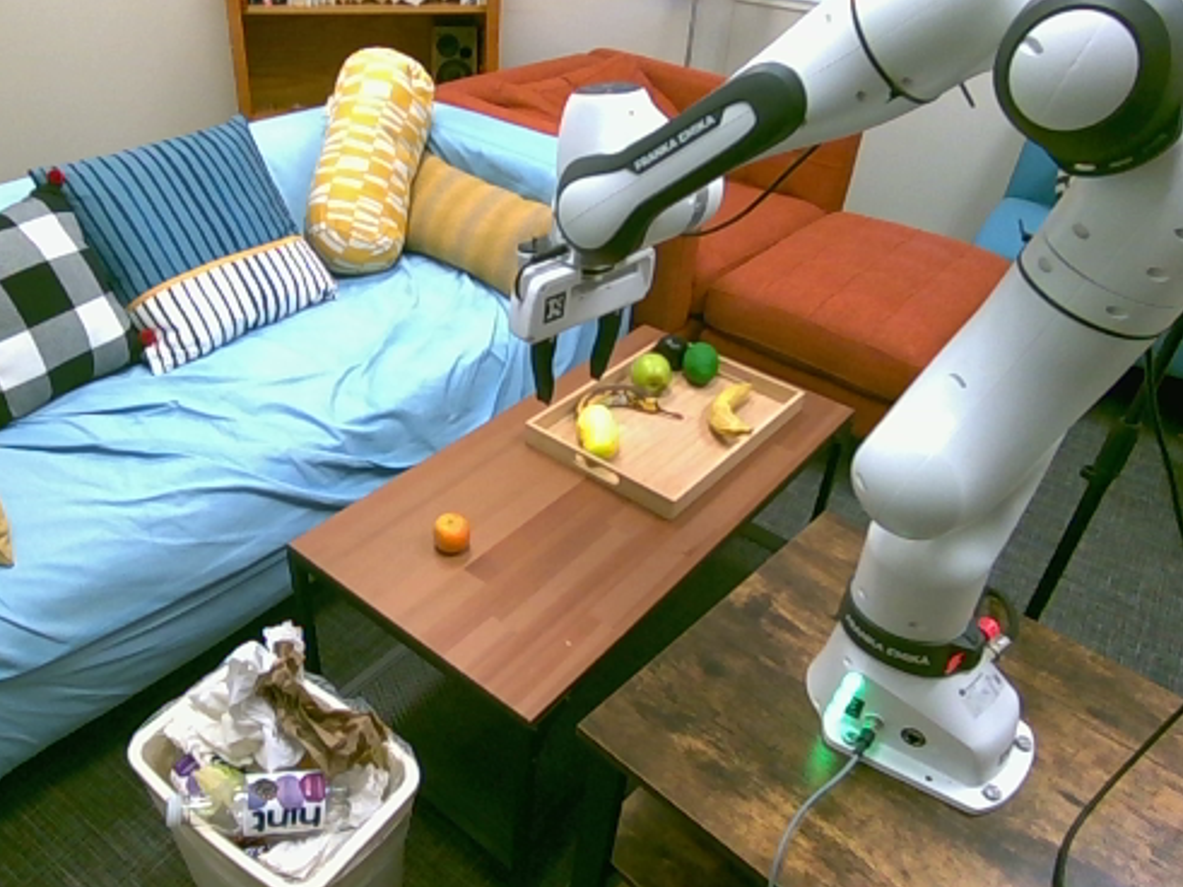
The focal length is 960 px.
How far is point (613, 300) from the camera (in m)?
1.092
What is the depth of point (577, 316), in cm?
106.1
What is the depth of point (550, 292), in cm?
101.7
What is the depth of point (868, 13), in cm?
69.4
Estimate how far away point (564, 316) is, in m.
1.047
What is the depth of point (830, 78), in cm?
72.5
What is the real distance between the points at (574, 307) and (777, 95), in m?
0.361
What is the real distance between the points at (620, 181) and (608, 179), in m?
0.012
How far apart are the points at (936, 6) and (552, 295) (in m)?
0.454
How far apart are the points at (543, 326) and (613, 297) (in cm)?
11.0
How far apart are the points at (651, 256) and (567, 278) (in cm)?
13.1
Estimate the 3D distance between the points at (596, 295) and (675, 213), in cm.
19.1
